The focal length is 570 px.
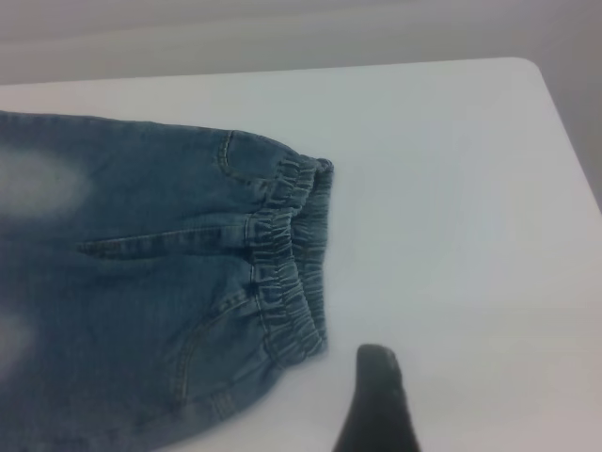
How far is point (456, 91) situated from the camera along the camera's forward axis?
67.5 cm

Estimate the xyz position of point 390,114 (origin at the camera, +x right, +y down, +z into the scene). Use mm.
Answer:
(109, -135, 660)

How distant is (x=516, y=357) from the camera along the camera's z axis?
46.9cm

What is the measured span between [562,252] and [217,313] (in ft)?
1.042

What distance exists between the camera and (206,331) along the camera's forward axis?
0.474 metres

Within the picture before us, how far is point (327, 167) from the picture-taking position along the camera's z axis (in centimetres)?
59.2

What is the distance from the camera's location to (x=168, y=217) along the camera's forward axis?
554 millimetres

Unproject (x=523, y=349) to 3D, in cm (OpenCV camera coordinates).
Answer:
(18.6, 9.7, 47.3)

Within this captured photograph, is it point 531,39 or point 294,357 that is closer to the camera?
point 294,357

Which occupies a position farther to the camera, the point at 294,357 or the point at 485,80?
the point at 485,80

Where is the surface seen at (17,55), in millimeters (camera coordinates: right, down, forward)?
(-351, -223, 727)

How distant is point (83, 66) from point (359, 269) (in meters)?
0.465

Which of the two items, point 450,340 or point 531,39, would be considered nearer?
point 450,340

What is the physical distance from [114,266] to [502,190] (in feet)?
1.260

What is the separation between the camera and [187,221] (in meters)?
0.552

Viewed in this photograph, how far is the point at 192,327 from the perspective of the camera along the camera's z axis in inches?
18.81

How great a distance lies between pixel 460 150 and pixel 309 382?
30.6 centimetres

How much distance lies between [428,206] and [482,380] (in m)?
0.185

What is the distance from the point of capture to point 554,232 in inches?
21.39

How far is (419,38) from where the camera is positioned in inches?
28.15

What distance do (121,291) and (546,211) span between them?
406 mm
